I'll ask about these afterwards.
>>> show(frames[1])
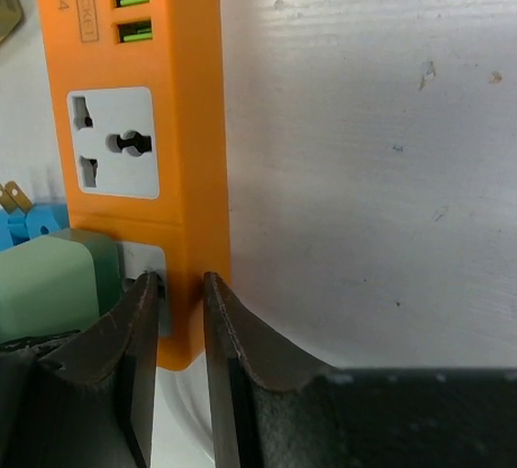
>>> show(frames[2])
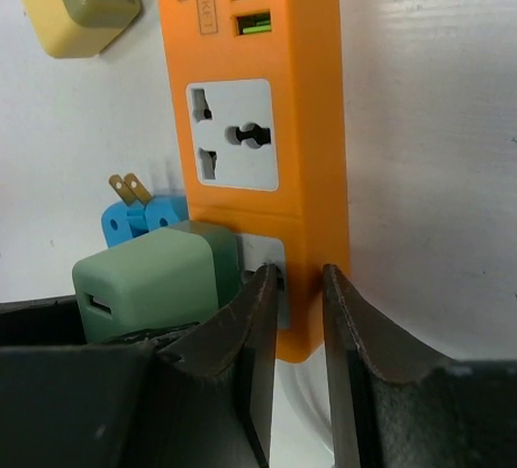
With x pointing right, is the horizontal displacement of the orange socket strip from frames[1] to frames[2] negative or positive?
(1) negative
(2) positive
2
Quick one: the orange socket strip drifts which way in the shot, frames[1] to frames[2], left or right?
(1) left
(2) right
2
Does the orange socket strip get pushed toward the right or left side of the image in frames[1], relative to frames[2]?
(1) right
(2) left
2
